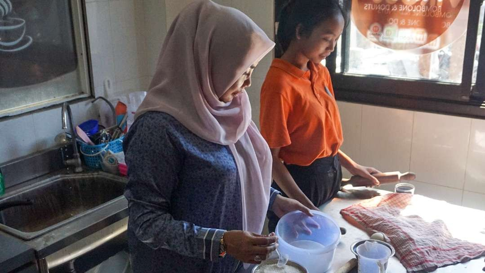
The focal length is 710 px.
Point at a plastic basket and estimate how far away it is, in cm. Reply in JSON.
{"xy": [98, 151], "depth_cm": 383.7}
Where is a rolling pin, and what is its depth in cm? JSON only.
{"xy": [380, 178], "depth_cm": 349.0}
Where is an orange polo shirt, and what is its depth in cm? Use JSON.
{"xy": [300, 113], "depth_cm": 314.5}
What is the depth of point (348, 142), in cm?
411.1
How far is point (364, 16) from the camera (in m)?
3.949
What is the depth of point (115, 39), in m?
4.233
